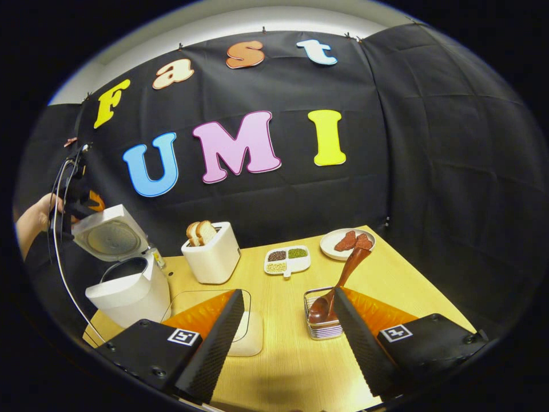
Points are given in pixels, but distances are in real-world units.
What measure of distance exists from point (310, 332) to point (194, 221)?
0.71m

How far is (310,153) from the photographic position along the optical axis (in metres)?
0.80

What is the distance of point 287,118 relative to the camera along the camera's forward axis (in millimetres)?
750

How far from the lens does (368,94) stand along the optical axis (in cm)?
75.8

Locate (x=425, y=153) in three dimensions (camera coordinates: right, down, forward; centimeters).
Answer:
(69.9, -28.8, 60.2)

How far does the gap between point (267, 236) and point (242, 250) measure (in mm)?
161

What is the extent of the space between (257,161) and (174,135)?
16.61 inches

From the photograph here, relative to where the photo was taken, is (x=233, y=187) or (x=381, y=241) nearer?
(x=381, y=241)

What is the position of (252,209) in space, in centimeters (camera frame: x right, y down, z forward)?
(-9.9, 1.6, 82.1)

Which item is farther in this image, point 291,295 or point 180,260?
point 180,260

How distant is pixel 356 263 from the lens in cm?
29.3

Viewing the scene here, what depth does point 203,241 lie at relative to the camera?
1.731 feet

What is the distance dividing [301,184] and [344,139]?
1.126 ft

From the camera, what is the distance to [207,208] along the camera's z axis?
31.21 inches

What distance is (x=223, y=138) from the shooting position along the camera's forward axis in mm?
730

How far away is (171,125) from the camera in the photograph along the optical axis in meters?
0.67

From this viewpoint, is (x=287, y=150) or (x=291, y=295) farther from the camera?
(x=287, y=150)
